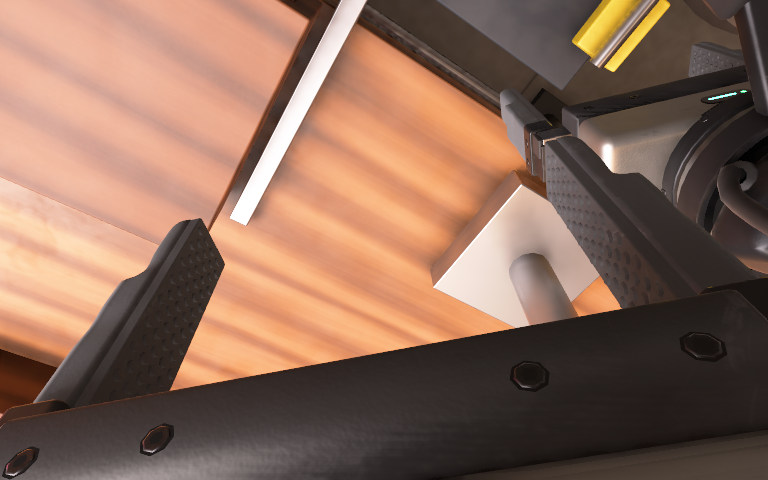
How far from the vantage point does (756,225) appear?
13.1 cm

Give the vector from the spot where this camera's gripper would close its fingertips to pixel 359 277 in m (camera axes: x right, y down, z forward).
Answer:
(-0.025, 0.055, 0.396)

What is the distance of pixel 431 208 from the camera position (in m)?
0.500

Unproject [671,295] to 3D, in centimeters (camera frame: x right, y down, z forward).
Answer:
(5.1, 1.0, 8.2)

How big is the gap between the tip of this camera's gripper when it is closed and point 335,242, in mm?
372

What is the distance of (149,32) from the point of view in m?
0.299

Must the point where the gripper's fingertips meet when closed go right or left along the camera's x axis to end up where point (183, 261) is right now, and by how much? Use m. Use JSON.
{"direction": "left", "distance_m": 0.055}

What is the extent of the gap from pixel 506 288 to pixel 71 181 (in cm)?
42.0

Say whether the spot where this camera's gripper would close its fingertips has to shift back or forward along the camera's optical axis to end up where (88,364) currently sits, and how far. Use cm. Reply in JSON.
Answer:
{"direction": "back", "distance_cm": 5.2}

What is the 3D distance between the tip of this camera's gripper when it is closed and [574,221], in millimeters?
61

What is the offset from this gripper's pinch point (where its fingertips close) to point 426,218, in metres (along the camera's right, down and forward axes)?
(0.050, -0.013, 0.354)

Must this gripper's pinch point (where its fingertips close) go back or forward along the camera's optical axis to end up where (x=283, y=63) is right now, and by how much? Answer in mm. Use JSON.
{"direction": "forward", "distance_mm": 159}

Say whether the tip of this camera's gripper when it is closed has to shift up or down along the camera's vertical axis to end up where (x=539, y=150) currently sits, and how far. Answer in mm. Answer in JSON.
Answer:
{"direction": "up", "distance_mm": 33}

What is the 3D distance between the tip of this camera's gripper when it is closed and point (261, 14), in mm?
208

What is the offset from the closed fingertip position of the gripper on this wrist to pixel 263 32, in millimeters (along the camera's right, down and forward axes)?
(-74, -123, 148)

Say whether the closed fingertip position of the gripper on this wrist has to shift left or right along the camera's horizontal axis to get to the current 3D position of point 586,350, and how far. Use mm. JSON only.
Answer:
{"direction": "right", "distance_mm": 29}

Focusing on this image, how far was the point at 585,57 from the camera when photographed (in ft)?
1.219

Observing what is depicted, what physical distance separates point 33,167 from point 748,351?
0.427 metres

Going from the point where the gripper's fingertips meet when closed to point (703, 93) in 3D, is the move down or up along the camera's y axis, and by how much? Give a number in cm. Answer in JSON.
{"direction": "up", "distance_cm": 5.2}

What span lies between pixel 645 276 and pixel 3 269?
2.146 feet
